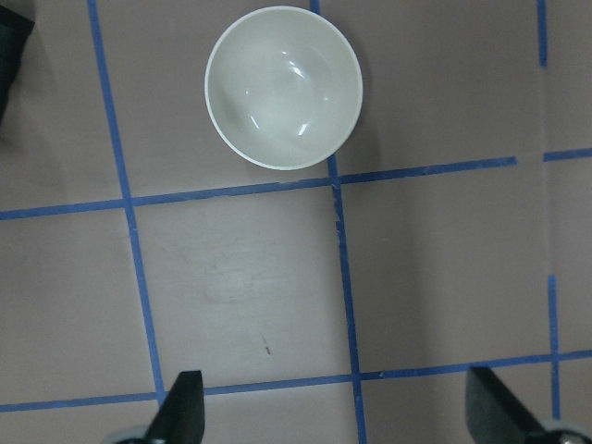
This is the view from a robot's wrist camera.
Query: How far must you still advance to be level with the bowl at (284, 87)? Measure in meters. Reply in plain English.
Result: The approach depth from the fingertips to the bowl at (284, 87) is about 0.339 m.
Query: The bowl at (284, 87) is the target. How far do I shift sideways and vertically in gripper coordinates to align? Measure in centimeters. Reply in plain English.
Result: Aligning the claw with the bowl at (284, 87) in the end effector's frame takes 3.1 cm left and 17.2 cm up.
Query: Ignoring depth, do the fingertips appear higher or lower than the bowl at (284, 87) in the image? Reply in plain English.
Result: The fingertips are lower in the image.
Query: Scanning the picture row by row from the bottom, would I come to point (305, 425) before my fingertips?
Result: Yes.
